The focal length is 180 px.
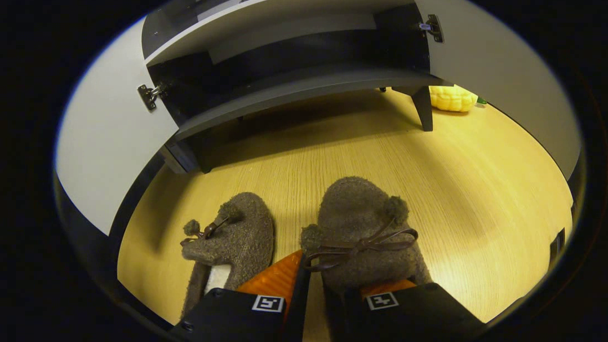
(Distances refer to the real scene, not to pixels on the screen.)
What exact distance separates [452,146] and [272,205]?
308 millimetres

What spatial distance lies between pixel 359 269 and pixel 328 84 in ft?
0.783

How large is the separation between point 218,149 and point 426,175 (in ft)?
1.496

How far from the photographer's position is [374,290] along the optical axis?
7.1cm

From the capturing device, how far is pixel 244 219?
6.81 inches

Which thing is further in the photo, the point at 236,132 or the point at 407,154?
the point at 236,132

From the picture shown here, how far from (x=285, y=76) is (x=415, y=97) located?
276 millimetres

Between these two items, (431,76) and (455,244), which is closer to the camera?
(455,244)

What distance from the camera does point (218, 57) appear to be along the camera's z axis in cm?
37.8

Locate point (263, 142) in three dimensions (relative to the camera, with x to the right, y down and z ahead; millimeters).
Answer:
(-89, -71, 376)

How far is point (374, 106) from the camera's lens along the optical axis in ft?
1.235

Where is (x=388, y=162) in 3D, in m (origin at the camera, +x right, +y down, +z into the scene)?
(0.121, -0.014, 0.233)

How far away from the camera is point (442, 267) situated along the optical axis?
4.27 inches

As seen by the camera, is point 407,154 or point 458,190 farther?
point 407,154

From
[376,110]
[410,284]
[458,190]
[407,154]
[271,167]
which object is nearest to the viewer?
[410,284]

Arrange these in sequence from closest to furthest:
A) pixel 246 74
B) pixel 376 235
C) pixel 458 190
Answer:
pixel 376 235
pixel 458 190
pixel 246 74

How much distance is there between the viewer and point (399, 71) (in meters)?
0.217

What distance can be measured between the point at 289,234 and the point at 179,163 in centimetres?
35.9

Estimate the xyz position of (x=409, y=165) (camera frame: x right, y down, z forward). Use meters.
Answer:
(0.149, -0.009, 0.218)

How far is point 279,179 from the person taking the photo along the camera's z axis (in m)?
0.268

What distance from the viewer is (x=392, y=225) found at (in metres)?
0.114

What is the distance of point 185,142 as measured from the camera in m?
0.325

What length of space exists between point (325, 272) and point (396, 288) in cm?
4.9
